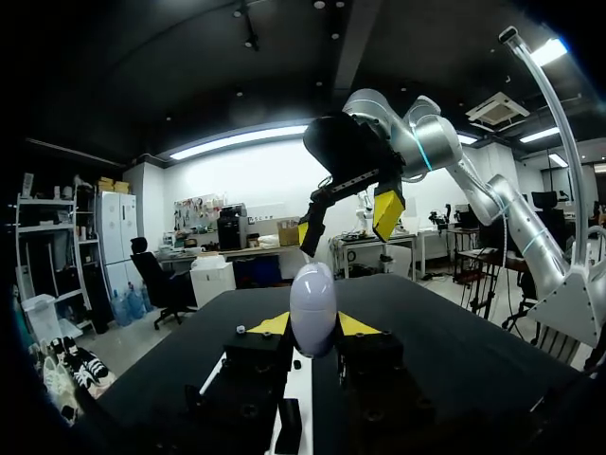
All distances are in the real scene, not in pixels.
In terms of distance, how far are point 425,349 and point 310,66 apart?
3283 millimetres

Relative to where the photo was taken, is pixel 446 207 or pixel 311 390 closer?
pixel 311 390

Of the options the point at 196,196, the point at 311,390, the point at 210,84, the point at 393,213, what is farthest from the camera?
the point at 196,196

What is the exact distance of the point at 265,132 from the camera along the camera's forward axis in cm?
260.9

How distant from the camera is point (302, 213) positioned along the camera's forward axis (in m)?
3.103

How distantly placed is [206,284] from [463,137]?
4837 millimetres

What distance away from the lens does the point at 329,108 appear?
9.111 feet

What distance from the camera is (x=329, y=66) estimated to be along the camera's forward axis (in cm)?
213.6

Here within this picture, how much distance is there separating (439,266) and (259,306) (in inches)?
142.12

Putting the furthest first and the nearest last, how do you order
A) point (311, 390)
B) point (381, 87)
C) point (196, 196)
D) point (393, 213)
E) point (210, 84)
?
point (196, 196), point (381, 87), point (210, 84), point (311, 390), point (393, 213)

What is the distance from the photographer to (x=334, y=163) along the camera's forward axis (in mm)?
237

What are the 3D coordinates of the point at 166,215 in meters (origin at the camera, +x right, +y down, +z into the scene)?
(-2.959, -0.455, 3.094)

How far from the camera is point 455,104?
2.551m

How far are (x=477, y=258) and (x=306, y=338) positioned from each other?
3.416 feet

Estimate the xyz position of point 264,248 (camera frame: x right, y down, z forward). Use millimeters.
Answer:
(-674, 129, 2520)

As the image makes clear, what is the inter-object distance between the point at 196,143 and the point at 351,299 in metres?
3.563

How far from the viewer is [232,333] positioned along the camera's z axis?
382mm

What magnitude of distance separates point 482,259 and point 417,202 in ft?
8.911

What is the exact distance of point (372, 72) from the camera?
2.227m

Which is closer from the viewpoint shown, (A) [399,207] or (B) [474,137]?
(A) [399,207]

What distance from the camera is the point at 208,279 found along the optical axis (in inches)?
78.10

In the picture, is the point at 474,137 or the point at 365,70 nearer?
the point at 365,70

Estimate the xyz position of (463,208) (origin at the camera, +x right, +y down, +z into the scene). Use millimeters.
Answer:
(2878, -604, 3128)
